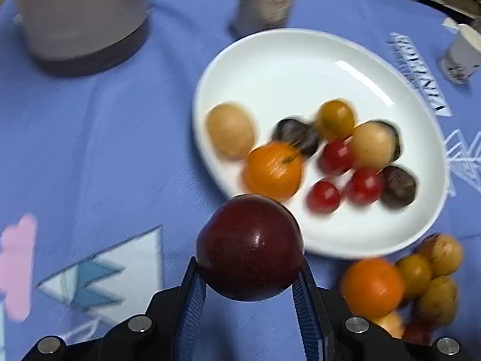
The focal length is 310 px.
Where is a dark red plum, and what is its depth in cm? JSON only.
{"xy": [251, 248], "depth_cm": 9.7}
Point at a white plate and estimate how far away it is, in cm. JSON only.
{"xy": [299, 61], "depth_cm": 33.3}
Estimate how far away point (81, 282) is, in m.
0.21
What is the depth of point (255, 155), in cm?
23.1
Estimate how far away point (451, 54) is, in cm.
38.5
